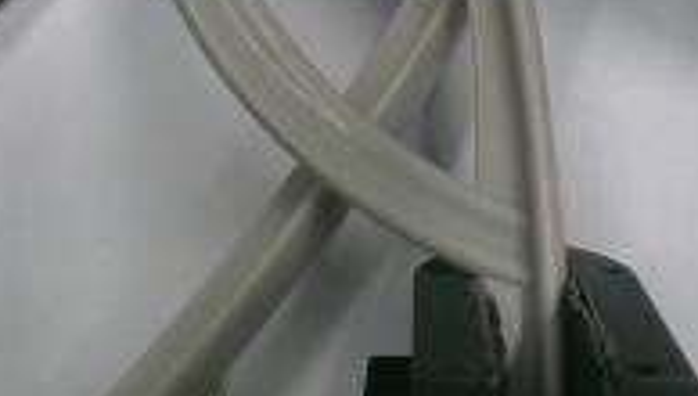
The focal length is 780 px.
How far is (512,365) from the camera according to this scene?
8.0 centimetres

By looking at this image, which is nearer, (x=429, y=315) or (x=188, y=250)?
(x=429, y=315)

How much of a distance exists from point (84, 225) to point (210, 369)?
0.047 metres

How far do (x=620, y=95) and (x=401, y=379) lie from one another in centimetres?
6.8

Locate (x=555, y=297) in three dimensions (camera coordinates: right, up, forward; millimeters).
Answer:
(22, -10, 80)

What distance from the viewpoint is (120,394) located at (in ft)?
0.293

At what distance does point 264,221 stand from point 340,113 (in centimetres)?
1.7

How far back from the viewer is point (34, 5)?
0.470ft

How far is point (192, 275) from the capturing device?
12.2 cm

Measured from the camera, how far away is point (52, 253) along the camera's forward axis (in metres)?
0.126

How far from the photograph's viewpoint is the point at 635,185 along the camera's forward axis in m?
0.118

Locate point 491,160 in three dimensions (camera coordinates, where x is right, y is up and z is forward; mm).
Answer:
(16, 4, 86)

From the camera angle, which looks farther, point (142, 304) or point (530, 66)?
point (142, 304)

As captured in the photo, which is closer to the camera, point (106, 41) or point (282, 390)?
point (282, 390)

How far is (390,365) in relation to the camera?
3.25 inches

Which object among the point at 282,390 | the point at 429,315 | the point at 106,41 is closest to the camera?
the point at 429,315

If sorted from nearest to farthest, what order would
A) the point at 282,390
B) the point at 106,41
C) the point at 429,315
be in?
the point at 429,315 < the point at 282,390 < the point at 106,41

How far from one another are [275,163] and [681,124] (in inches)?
2.56

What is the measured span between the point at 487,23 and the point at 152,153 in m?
0.062

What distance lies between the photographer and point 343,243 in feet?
0.368

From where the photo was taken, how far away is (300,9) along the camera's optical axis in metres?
0.136

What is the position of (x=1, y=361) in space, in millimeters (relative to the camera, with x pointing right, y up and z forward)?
(-51, -24, 120)

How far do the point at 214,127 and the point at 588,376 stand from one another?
7.8cm
